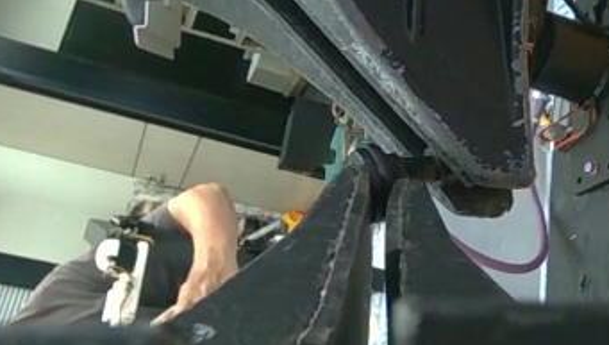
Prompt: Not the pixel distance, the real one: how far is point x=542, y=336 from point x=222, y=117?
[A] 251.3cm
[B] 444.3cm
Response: [B] 444.3cm

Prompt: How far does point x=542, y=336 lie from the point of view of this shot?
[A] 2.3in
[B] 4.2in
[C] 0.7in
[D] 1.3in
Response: [D] 1.3in

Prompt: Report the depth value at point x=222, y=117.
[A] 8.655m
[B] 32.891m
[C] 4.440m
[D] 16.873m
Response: [C] 4.440m

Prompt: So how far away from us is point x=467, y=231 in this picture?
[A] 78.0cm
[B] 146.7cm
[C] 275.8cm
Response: [A] 78.0cm

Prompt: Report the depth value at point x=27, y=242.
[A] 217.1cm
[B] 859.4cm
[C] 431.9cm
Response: [C] 431.9cm

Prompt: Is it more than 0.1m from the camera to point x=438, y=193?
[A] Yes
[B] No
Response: [A] Yes

